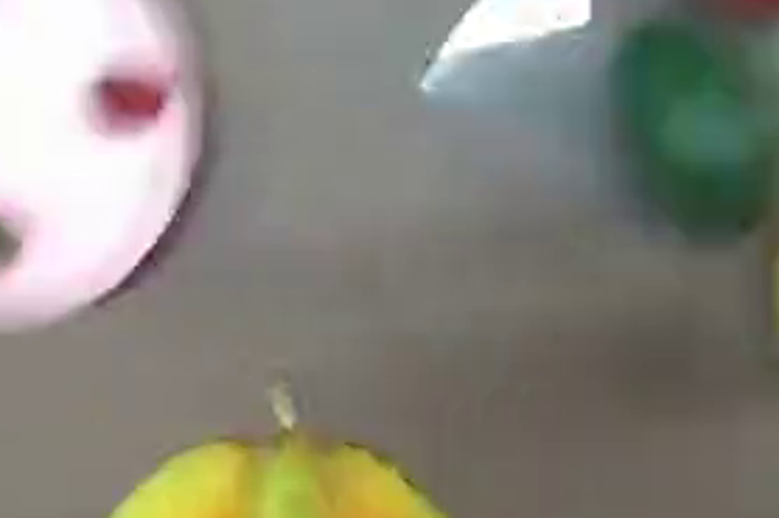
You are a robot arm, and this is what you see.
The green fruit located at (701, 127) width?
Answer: Roughly 56 mm.
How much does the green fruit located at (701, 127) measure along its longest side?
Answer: Roughly 93 mm.
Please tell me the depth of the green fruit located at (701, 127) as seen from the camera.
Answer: Roughly 435 mm.
